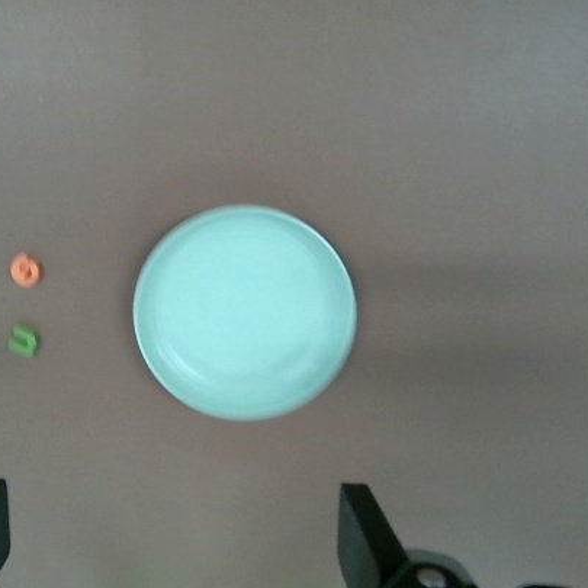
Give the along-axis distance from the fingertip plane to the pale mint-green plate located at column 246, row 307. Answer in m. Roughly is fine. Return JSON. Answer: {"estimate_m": 0.36}
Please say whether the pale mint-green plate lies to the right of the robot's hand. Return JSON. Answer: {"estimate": true}
